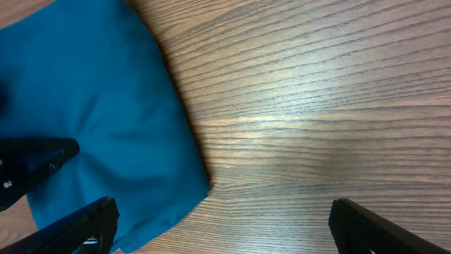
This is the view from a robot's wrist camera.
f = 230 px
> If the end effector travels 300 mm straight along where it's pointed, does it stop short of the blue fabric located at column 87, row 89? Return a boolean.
False
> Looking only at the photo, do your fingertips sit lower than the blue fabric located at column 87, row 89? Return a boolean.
True
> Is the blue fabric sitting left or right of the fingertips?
left
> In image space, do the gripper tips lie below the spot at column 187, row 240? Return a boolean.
False
